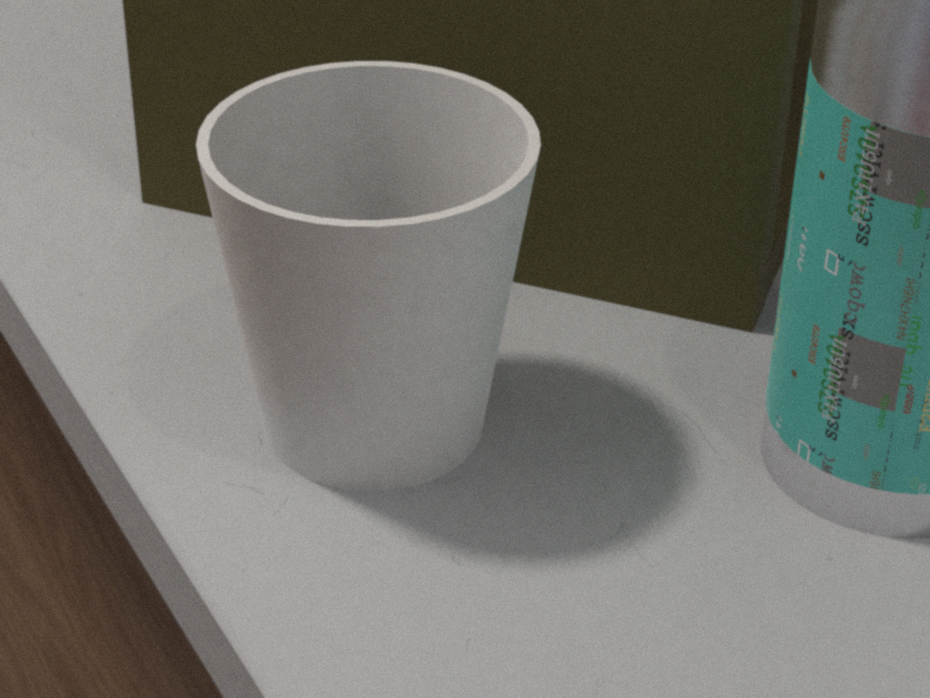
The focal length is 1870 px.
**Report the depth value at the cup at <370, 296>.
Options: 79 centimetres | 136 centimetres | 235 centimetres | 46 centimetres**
46 centimetres

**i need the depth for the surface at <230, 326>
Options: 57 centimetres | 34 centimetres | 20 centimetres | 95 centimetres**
57 centimetres

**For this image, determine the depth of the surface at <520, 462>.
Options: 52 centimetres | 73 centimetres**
52 centimetres

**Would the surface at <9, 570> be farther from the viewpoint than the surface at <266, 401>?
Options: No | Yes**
Yes

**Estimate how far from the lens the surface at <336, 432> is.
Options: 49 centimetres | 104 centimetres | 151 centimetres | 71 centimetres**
49 centimetres

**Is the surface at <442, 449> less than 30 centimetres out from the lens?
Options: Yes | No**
No

